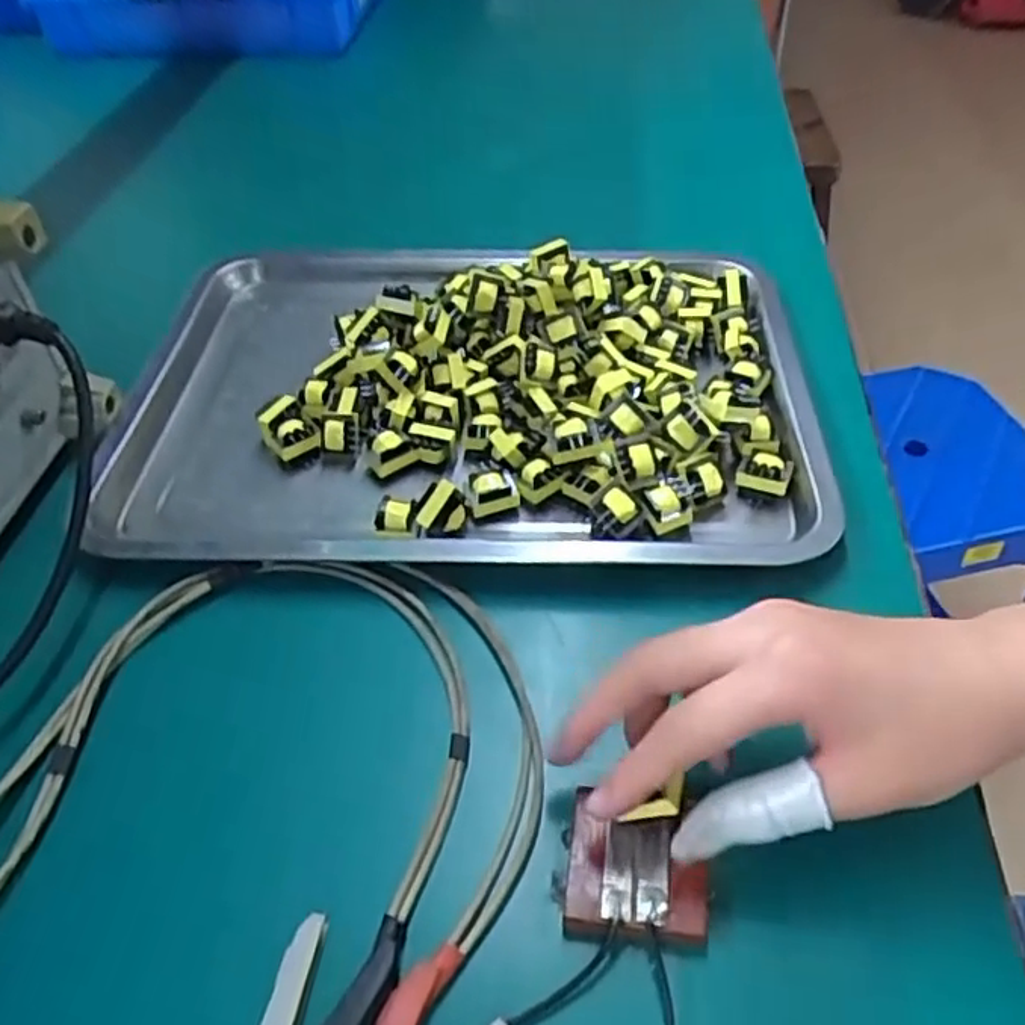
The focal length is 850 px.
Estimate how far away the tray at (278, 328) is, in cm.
50.3
